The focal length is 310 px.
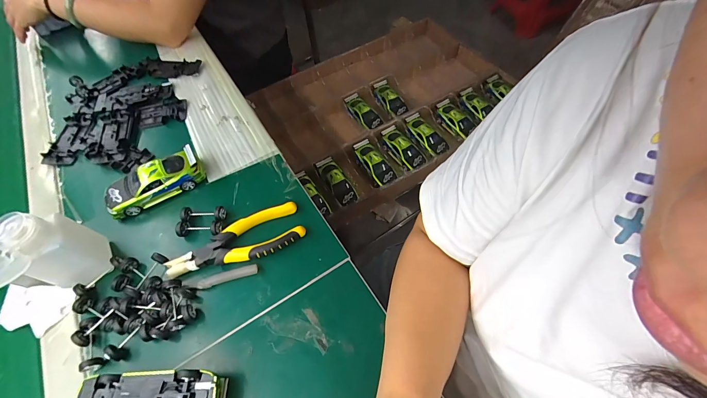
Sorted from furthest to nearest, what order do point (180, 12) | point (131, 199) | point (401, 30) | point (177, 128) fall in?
1. point (401, 30)
2. point (180, 12)
3. point (177, 128)
4. point (131, 199)

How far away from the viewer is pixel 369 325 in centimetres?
34.2

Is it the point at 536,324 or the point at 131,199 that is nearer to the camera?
the point at 536,324

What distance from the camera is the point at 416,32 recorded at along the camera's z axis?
0.96 m

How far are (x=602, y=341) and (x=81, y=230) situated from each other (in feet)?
1.69

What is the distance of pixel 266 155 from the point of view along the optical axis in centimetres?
46.9

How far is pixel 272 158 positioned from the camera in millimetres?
467

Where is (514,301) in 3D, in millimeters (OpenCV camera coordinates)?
(129, 82, 252)

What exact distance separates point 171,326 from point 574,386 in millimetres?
368

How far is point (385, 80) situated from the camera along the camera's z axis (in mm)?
830

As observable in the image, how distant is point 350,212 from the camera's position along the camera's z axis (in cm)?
66.0

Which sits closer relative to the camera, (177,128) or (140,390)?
(140,390)

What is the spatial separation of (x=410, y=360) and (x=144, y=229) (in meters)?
0.38

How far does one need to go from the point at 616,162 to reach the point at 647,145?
15 millimetres

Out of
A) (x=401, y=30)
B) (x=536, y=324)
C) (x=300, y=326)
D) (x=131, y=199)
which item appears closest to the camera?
(x=536, y=324)

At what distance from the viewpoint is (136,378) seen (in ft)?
0.96

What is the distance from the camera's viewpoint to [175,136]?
48.9 centimetres

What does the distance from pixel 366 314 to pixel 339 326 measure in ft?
0.10

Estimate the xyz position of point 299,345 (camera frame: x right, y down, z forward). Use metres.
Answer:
(-0.058, 0.156, 0.334)

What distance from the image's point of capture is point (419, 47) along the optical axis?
945mm

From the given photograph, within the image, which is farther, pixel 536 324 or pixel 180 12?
pixel 180 12

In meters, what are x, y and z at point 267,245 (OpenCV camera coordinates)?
(-0.104, 0.056, 0.379)

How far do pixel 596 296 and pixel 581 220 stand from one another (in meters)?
0.05
